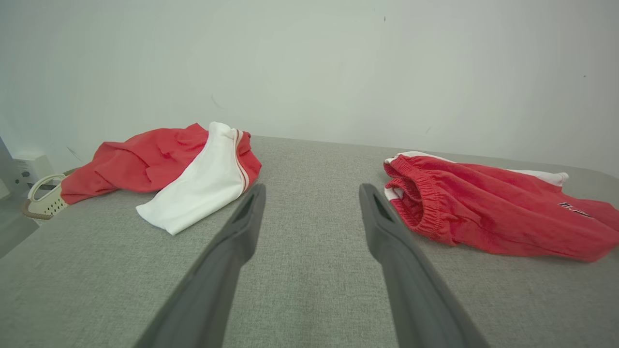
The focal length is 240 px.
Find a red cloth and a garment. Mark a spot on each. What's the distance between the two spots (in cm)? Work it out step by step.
Red cloth: at (484, 207), depth ≈ 22.3 cm
Garment: at (220, 174), depth ≈ 25.2 cm
Offset in the image plane ≈ 26.5 cm
Depth offset = 25.2 − 22.3 = 2.9 cm
Straight-line distance = √(offset in the image plane² + depth offset²) = √(26.5² + 2.9²) = 26.7 cm
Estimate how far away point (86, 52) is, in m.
0.541
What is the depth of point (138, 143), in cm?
31.4
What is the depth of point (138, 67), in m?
0.556
